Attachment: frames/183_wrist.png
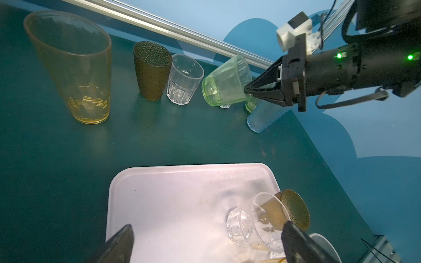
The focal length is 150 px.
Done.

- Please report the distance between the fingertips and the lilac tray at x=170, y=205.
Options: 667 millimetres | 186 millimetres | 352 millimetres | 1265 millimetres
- 186 millimetres
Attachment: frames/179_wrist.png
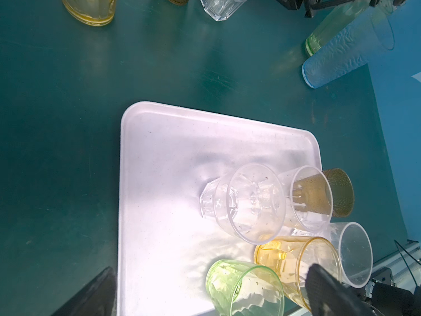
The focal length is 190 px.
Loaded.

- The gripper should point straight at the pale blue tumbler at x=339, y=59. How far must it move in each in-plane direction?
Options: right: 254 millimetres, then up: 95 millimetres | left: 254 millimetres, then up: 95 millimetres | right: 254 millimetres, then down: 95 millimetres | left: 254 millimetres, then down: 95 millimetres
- right: 254 millimetres, then up: 95 millimetres
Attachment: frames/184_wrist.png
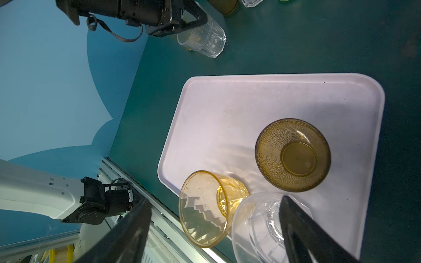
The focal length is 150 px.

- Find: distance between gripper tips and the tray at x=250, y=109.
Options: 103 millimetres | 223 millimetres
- 223 millimetres
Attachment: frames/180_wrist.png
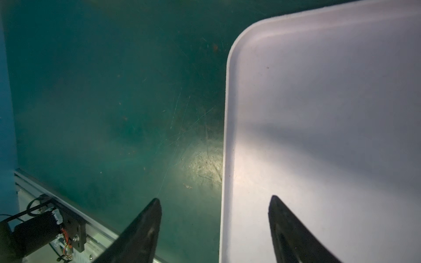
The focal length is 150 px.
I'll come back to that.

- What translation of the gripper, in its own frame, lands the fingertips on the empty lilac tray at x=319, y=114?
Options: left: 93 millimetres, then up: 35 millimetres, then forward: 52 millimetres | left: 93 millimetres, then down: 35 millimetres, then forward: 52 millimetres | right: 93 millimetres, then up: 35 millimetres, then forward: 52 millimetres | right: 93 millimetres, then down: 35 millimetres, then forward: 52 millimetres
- right: 93 millimetres, then up: 35 millimetres, then forward: 52 millimetres
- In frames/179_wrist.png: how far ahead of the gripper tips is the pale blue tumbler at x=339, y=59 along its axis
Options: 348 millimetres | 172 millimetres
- 348 millimetres
